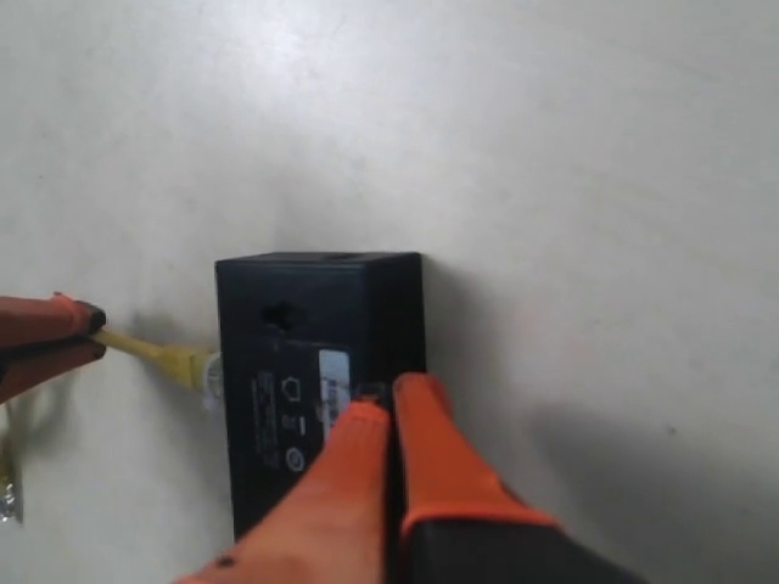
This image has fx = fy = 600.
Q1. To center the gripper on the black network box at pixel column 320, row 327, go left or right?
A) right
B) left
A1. B

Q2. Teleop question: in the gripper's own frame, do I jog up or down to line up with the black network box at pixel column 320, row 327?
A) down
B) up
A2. B

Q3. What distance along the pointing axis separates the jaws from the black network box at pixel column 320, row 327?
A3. 8 millimetres

